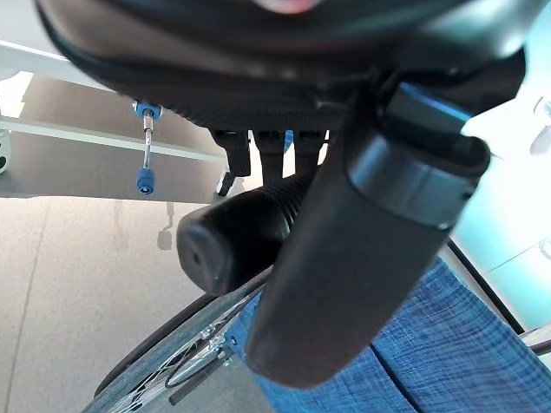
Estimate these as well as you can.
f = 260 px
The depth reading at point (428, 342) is 18.5 cm.
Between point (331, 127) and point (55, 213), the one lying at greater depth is point (55, 213).
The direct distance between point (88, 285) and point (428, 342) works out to 73.0 cm.
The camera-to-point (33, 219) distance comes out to 68.6 cm.
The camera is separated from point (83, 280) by 65.0 cm.
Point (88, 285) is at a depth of 64.7 cm.
